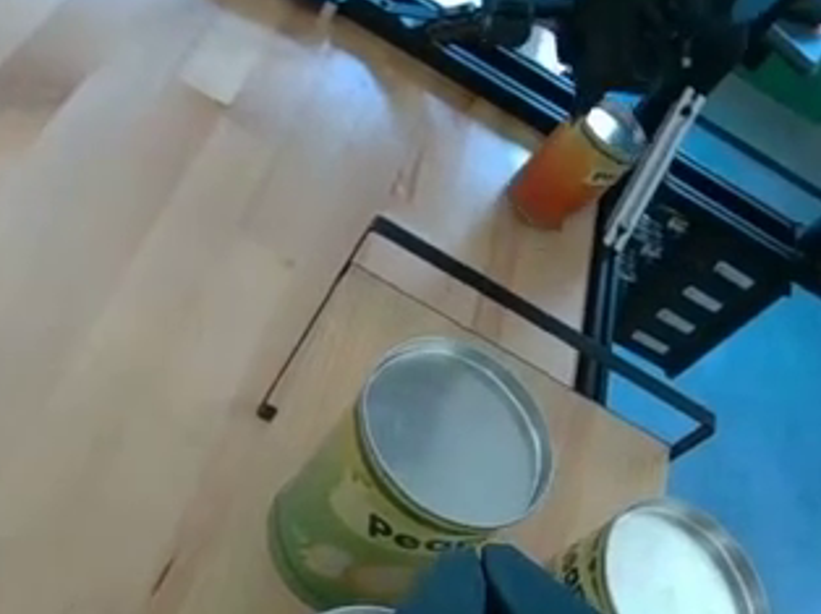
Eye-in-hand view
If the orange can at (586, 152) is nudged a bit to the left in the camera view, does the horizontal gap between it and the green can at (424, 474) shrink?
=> yes
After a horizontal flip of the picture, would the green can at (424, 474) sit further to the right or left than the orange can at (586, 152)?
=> right
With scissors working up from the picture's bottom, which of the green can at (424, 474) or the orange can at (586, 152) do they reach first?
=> the green can
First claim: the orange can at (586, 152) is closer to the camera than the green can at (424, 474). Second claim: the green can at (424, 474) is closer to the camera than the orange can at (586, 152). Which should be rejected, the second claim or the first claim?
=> the first claim
